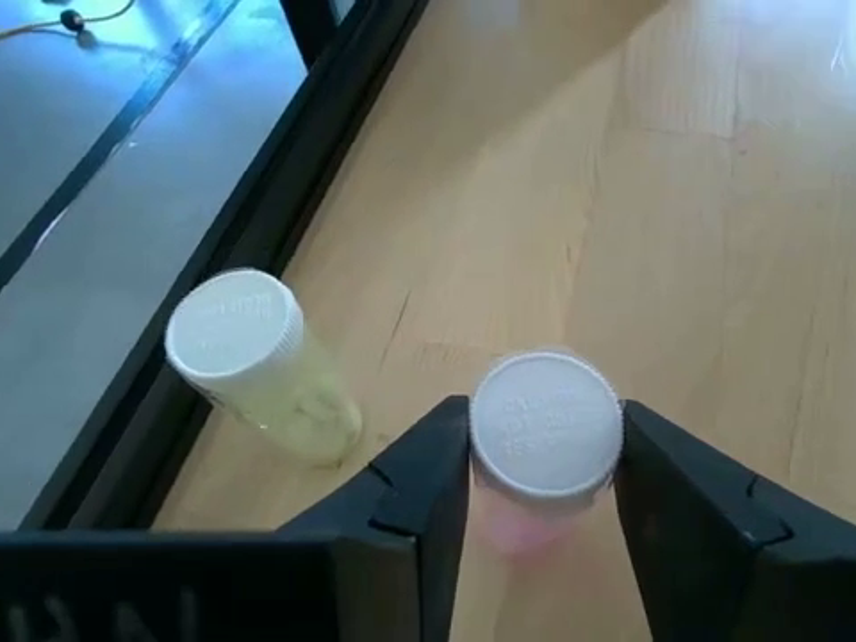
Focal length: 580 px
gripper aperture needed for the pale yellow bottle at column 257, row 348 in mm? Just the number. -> 26
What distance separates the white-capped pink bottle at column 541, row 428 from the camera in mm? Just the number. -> 97
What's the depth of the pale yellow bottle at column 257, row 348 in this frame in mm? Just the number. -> 115
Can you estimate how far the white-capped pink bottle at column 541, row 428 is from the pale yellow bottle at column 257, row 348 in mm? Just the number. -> 59
